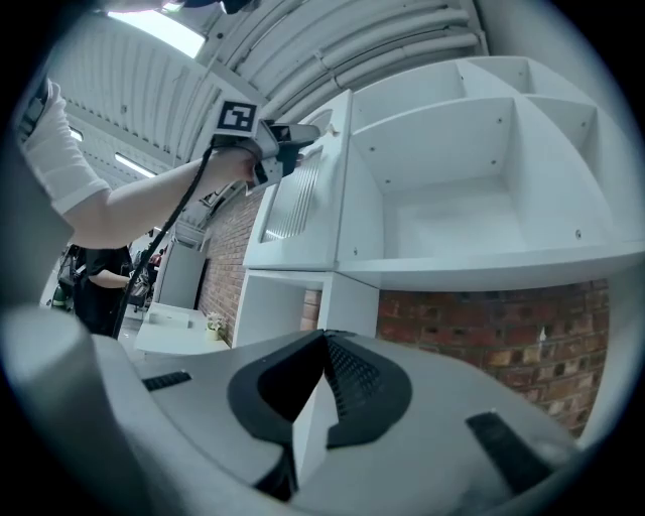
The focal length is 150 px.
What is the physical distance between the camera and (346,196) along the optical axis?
257 millimetres

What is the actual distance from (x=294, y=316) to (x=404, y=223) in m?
0.467

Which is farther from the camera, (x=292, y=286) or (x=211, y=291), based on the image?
(x=211, y=291)

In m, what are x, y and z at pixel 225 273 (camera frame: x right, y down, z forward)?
(-0.965, 0.180, 1.341)

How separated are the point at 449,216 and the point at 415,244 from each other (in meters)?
0.127

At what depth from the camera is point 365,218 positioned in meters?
0.323

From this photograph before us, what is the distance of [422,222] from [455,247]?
11.3 cm

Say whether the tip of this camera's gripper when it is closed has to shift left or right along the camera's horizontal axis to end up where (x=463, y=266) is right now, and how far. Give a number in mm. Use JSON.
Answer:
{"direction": "right", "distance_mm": 155}

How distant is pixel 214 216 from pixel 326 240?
3.609 m

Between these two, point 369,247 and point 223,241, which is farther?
point 223,241

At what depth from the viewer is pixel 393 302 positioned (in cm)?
42.4

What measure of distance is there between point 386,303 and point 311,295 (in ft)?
0.995

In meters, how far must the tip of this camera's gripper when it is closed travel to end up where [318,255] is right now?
0.132

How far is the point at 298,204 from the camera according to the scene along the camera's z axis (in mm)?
329

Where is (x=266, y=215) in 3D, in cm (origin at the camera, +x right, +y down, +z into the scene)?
(-15.7, -11.1, 39.8)

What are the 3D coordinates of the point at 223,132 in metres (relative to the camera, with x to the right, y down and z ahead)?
(-0.138, -0.169, 0.152)

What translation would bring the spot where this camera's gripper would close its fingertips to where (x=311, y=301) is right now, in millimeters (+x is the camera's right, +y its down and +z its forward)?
(-40, 139, 504)

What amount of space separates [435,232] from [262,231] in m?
0.467

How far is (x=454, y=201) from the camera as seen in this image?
338mm

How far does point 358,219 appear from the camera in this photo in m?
0.290

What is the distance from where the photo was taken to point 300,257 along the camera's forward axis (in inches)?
9.90

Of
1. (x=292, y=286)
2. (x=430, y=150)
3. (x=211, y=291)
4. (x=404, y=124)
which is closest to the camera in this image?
(x=404, y=124)

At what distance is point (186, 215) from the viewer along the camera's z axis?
3.162 metres

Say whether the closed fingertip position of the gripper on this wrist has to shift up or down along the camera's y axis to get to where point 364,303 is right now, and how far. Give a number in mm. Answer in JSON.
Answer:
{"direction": "down", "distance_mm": 47}

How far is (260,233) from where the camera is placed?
1.256 ft

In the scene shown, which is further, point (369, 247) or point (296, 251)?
point (369, 247)

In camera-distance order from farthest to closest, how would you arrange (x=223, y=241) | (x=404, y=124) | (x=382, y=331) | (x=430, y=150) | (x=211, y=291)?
(x=223, y=241) → (x=211, y=291) → (x=382, y=331) → (x=430, y=150) → (x=404, y=124)
